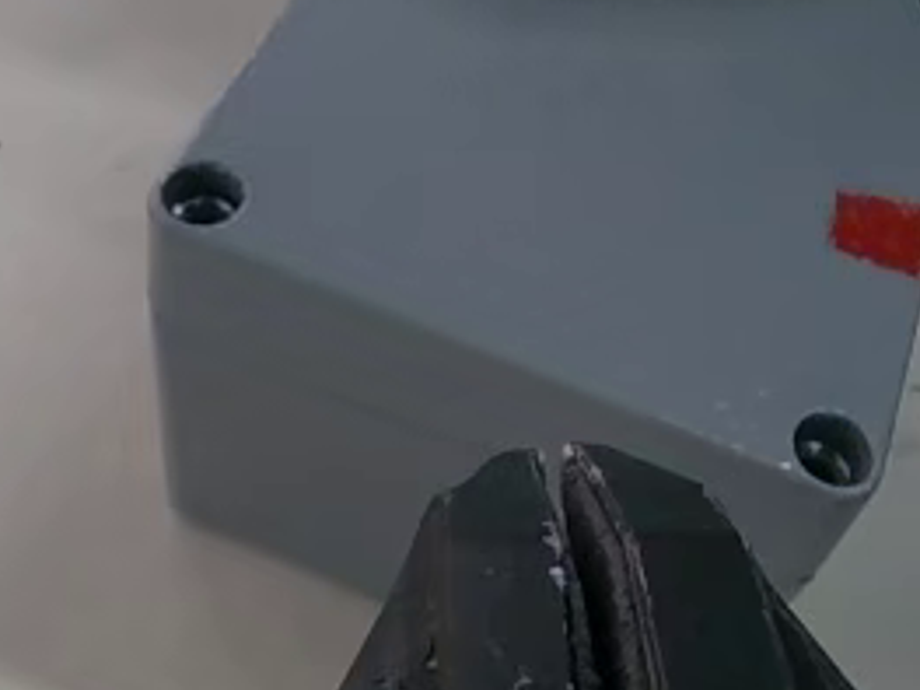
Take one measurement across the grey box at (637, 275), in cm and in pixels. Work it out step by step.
True size ~ 6.9 cm
Opposite edges: (209, 123), (904, 370)
Size in the image = sqrt((904 - 209)**2 + (370 - 123)**2) = 738 px
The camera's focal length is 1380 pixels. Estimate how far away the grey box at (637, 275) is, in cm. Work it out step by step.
Depth = focal length * true size / size in the image = 1380 * 6.9 / 738 = 12.9 cm
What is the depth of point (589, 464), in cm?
9.5
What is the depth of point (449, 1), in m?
0.142
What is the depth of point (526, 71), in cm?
13.9
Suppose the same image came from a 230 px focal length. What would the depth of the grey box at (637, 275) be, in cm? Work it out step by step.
Depth = focal length * true size / size in the image = 230 * 6.9 / 738 = 2.2 cm
